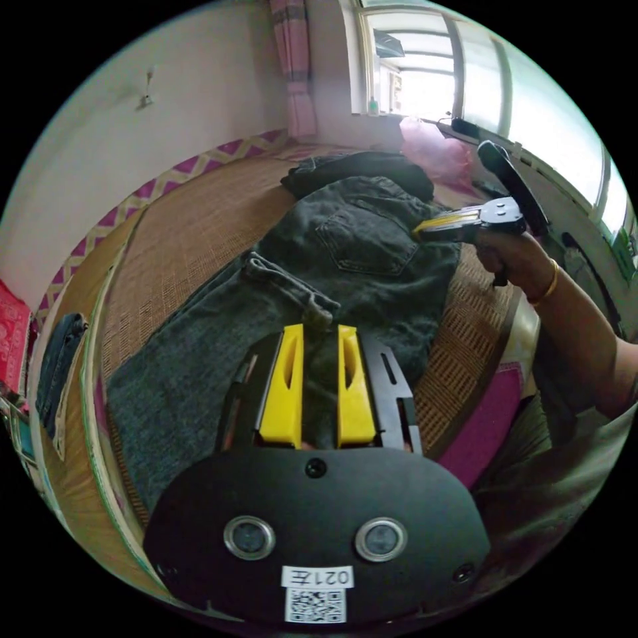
Prompt: camera to pixel (381,174) distance pls
Reply in plain English.
Response: Somewhere near 366 mm.

Prompt: What distance is there between pixel (408,187) and pixel (381,174)? Reply in plain English.
Response: Best guess: 81 mm.

Prompt: If I'm looking through this camera, how far away is pixel (408,187)? Reply in plain English.
Response: I'd say 385 mm.

